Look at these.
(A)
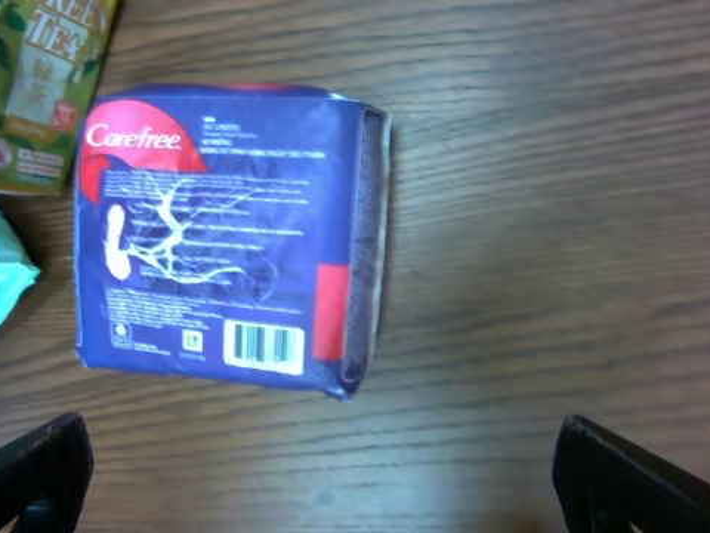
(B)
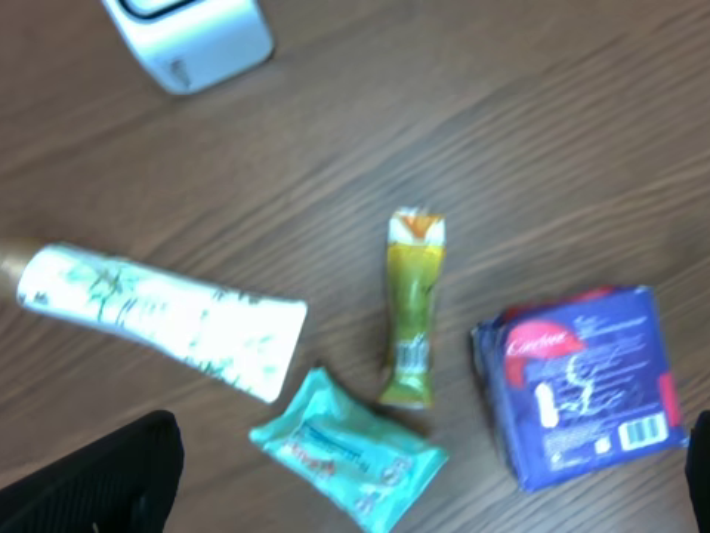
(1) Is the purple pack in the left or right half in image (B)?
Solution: right
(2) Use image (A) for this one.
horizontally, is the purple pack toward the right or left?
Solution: left
